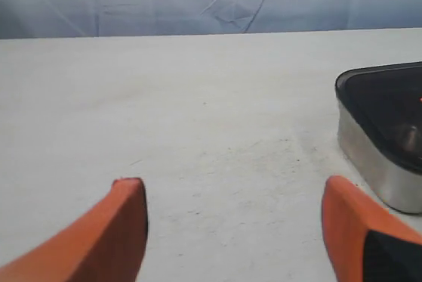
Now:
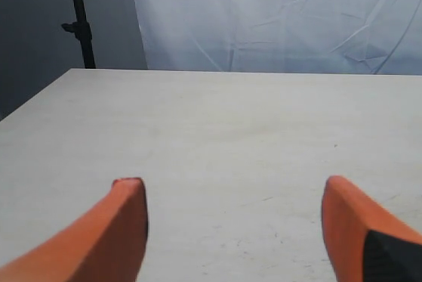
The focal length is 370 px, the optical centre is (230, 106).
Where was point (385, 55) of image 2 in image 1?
[251, 15]
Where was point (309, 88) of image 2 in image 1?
[180, 49]
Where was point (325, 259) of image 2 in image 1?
[192, 211]
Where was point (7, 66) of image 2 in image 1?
out of view
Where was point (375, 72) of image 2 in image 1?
[244, 31]
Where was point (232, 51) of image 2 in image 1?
[96, 14]
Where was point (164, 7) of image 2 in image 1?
out of view
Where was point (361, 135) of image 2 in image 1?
[228, 91]
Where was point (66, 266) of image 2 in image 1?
on the gripper
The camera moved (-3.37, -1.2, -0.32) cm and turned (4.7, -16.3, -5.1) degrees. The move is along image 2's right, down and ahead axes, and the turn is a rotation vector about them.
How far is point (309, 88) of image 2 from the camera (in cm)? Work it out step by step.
Match in image 1: (180, 49)
Lens distortion: small
With the camera's turn undone = (180, 49) rotated by (-4.7, 16.3, 5.1) degrees = (290, 80)
Disparity in x = 290 - 309 = -19 px
Pixels from centre = 290 - 230 = 60 px
Depth = (focal length * move right - pixels from centre * move ahead) / disparity = (370 * (-3.37) - 60 * (-0.32)) / (-19) = (-1246.9 - (-19.2)) / (-19) = -1227.7 / (-19) = 64.6 cm
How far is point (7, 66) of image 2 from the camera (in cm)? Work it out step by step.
Match in image 1: out of view, so can't triangulate
Estimated depth ≈ 106.6 cm
